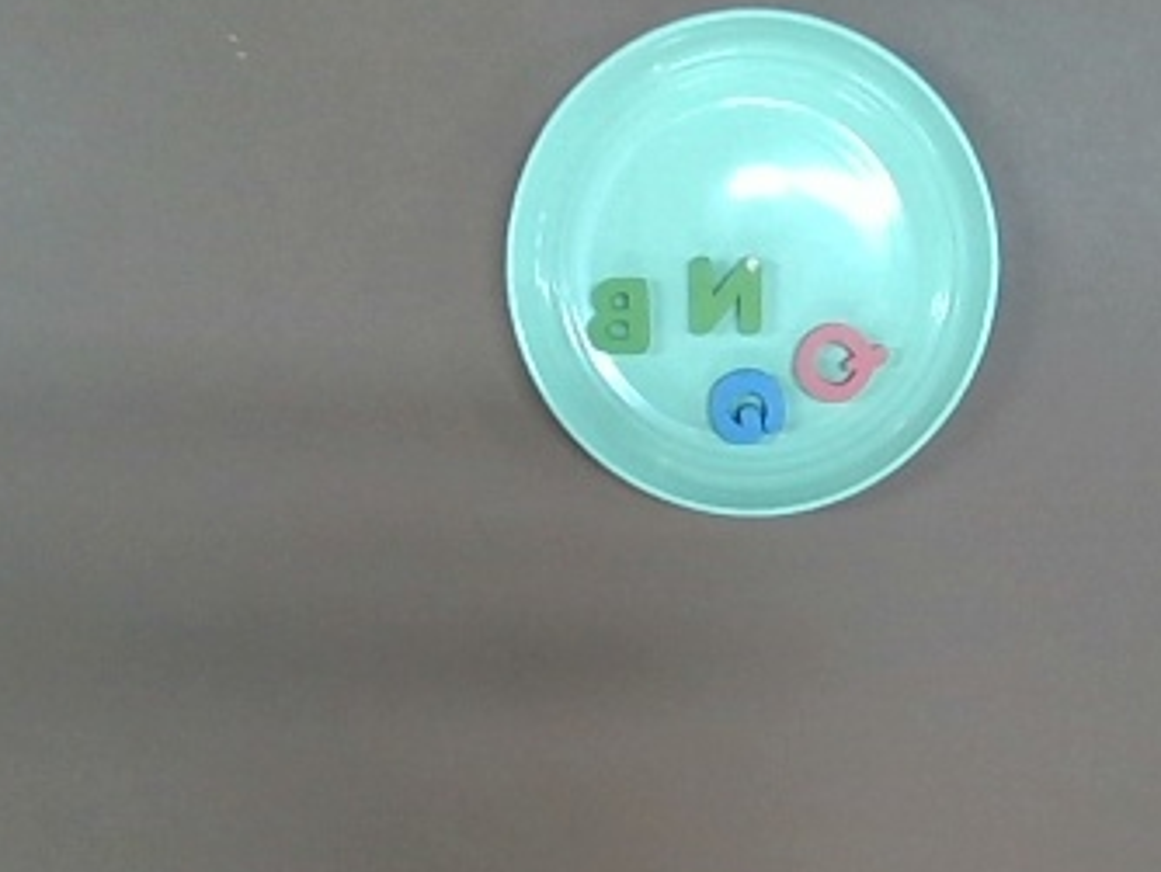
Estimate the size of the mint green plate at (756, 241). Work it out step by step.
Real span ≈ 19.8 cm
Opposite edges: (752, 12), (752, 512)
Span in pixels = 512 - 12 = 500 px
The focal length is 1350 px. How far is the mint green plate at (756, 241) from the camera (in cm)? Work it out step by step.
Distance from the camera = focal length × real span / span in pixels = 1350 × 19.8 / 500 = 53.5 cm
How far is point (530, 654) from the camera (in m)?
0.614
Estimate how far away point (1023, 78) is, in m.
0.541
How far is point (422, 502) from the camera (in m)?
0.596
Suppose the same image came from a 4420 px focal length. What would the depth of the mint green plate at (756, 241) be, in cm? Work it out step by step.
Distance from the camera = focal length × real span / span in pixels = 4420 × 19.8 / 500 = 175.0 cm
